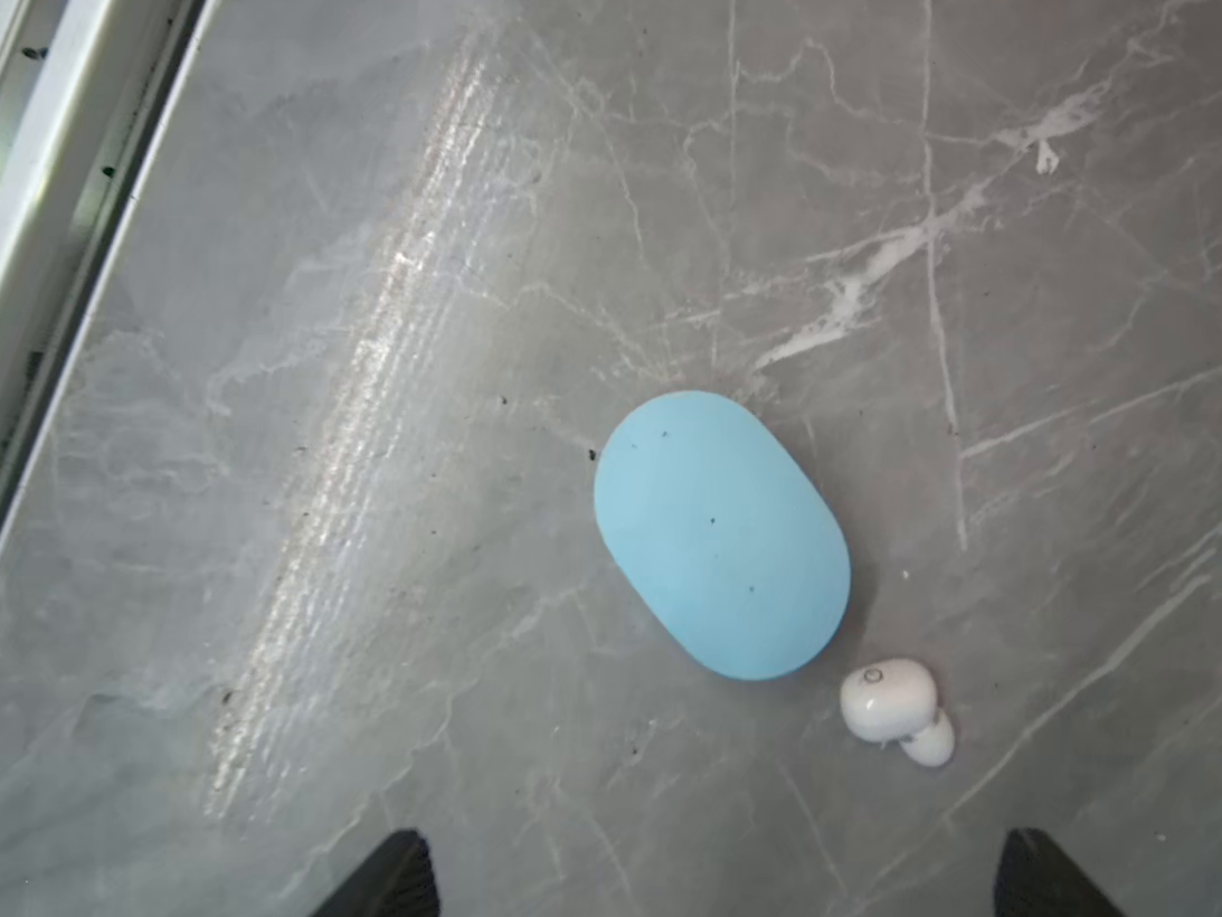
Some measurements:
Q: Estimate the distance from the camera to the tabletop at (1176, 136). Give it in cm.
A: 18.7 cm, roughly.
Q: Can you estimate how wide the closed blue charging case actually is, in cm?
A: Around 4.0 cm, I'd say.
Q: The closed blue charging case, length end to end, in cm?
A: 5.9 cm, roughly.
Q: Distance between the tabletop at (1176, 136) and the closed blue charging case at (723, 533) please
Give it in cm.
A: That's roughly 14.8 cm.
